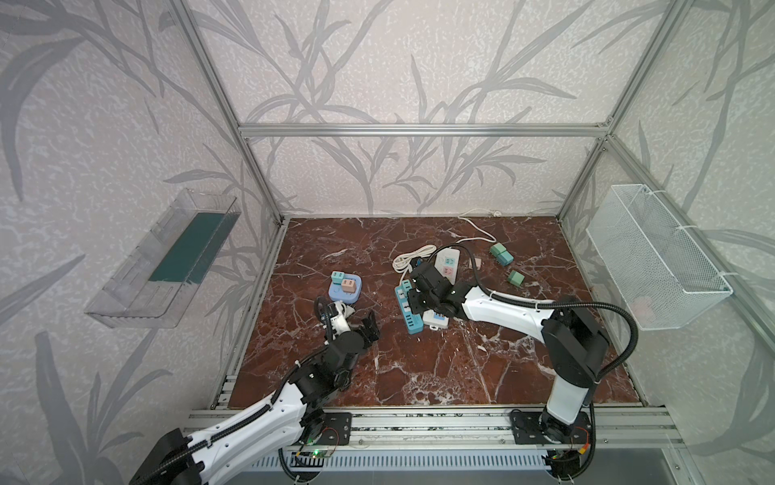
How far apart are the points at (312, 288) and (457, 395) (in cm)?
57.7
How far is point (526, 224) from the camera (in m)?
1.237
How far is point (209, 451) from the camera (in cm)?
45.2
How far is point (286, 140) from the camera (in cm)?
101.7
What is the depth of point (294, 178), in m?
1.143
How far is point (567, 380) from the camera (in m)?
0.509
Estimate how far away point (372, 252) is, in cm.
113.5
